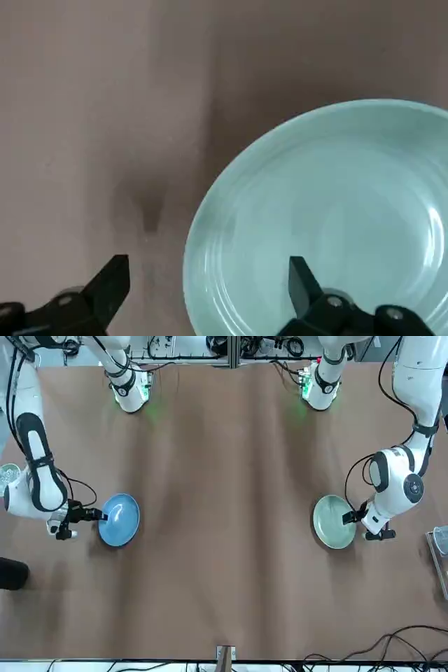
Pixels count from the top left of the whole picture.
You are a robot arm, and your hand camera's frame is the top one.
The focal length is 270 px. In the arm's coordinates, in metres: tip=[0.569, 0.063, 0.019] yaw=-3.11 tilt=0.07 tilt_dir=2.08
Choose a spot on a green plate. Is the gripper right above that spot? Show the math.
Green plate: pixel (336, 224)
Going straight down, the gripper lands at: (211, 252)
Gap right in the picture ≈ 0.078 m
Gap up in the picture ≈ 0.015 m
Picture right, in the arm's axes = (cos(yaw), sin(yaw)) = (cos(-3.11), sin(-3.11)) = (-1.000, -0.032)
Picture up, in the arm's axes = (-sin(yaw), cos(yaw)) = (0.032, -1.000)
Move = gap right × picture right + gap up × picture up = 0.078 × (-1.000, -0.032) + 0.015 × (0.032, -1.000) = (-0.078, -0.017) m
New position = tip + move = (0.569, 0.063) + (-0.078, -0.017) = (0.491, 0.046) m
Length of the move = √((-0.078)² + (-0.017)²) = 0.080 m
Lined up (within 0.02 m)? 0.080 ≥ 0.02, so no
